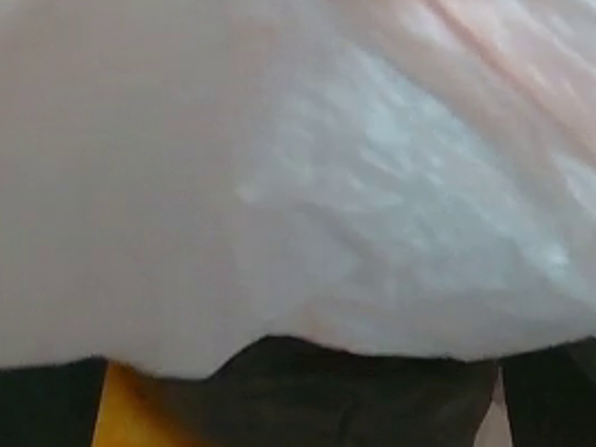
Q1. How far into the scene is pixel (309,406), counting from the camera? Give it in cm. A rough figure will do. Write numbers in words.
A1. thirteen centimetres

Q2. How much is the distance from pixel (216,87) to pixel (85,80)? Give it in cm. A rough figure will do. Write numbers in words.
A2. three centimetres

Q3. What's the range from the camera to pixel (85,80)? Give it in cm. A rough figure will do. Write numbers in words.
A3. nineteen centimetres

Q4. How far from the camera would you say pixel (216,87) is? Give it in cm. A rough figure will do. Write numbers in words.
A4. nineteen centimetres

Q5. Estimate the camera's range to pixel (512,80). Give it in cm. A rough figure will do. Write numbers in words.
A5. eighteen centimetres

